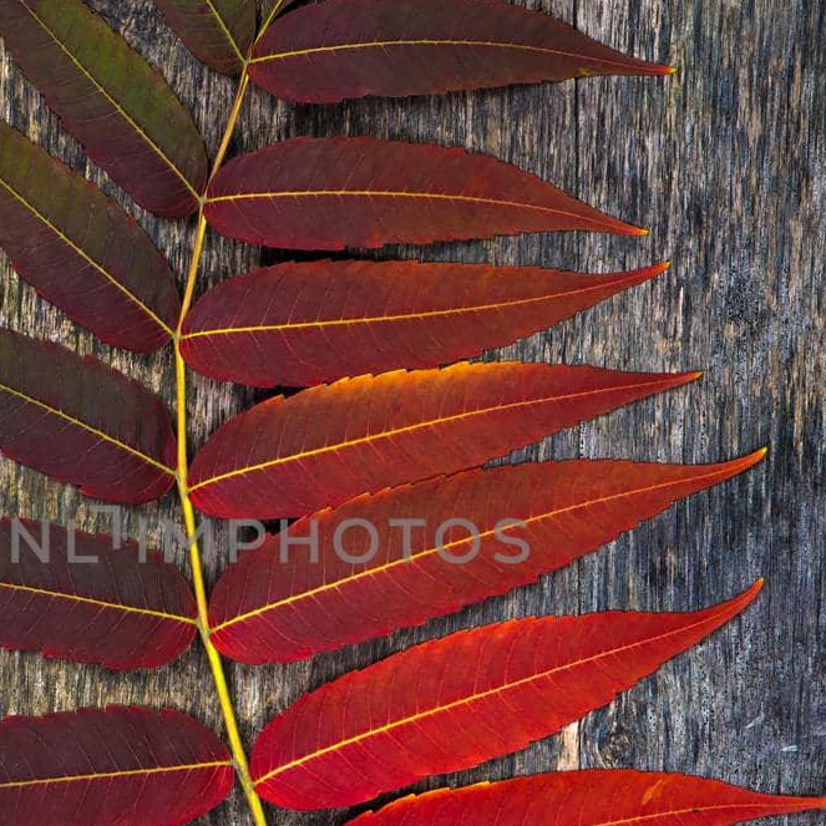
**Question:** is the red leaflet at (x=434, y=551) closer than 18 cm to the camera
**Answer:** no

**Question:** What depth would a depth sensor at the camera report for the autumn leaf at (x=299, y=581), in cm? Round it.
**Answer:** The distance between the lens and the autumn leaf at (x=299, y=581) is 25 cm.

**Question:** What is the direct line distance between the autumn leaf at (x=299, y=581) and the red leaflet at (x=434, y=551), in cm? Round it.
**Answer:** Going straight from the autumn leaf at (x=299, y=581) to the red leaflet at (x=434, y=551) covers 2 cm.

**Question:** How far apart are the spot at (x=558, y=142) and the spot at (x=258, y=15) in real space, point to point, in cm? Round it.
**Answer:** Taking depth into account, the spot at (x=558, y=142) and the spot at (x=258, y=15) are 6 cm apart.

